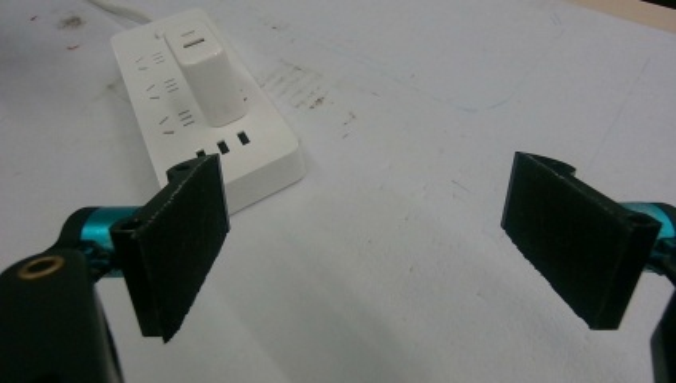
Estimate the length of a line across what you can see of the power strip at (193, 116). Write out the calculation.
Physical size ≈ 8.5 cm
Opposite edges: (142, 134), (262, 92)
Apparent size = √((262 − 142)² + (134 − 92)²) = 127 px
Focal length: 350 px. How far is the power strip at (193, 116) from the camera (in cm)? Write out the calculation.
Distance = focal length × physical size / apparent size = 350 × 8.5 / 127 = 23.4 cm
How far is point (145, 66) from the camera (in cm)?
27.5
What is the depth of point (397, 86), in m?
0.287
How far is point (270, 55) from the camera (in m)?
0.324
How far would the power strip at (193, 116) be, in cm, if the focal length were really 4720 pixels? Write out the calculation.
Distance = focal length × physical size / apparent size = 4720 × 8.5 / 127 = 315.9 cm
